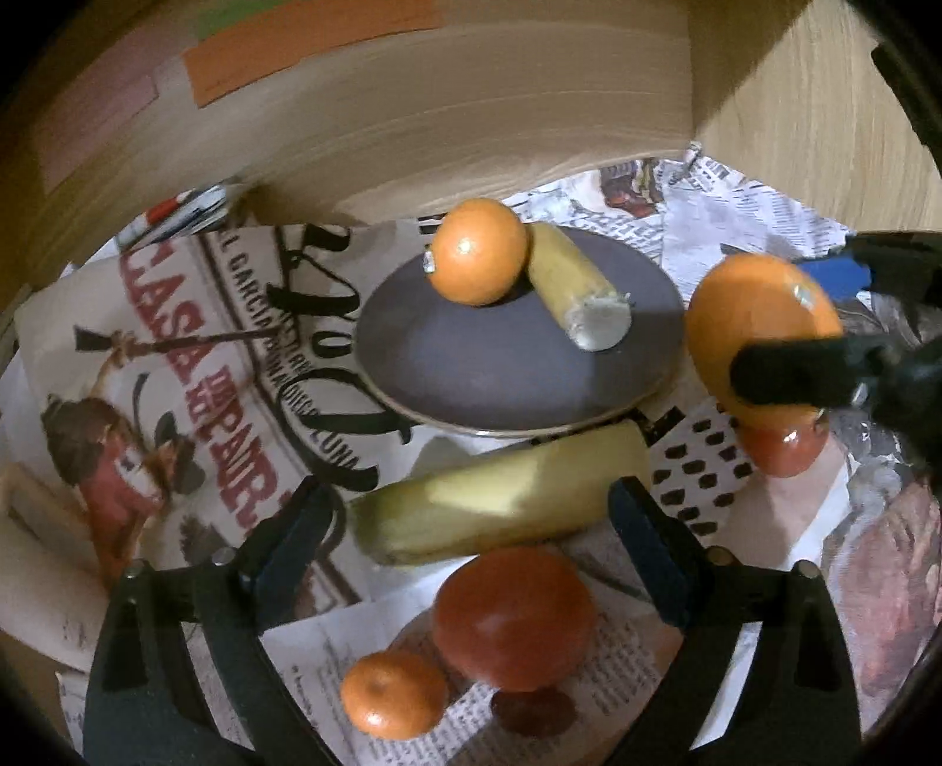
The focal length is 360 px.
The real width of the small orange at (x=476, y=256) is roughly 5.3 centimetres.
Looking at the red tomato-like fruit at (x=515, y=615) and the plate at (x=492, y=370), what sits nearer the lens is the red tomato-like fruit.
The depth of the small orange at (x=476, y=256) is 18.7 centimetres.
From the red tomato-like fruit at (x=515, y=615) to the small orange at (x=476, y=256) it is 16.7 centimetres.
